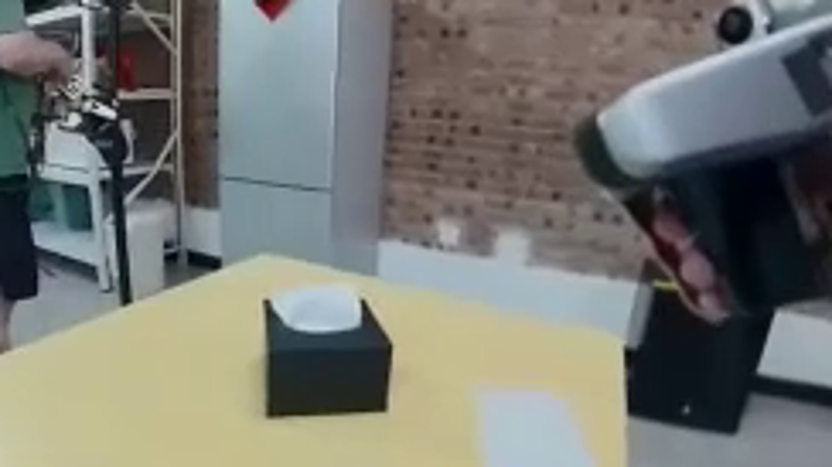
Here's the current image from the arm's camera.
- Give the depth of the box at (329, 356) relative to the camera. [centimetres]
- 43.9 centimetres or so.
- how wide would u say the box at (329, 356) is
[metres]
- 0.107 metres, roughly.
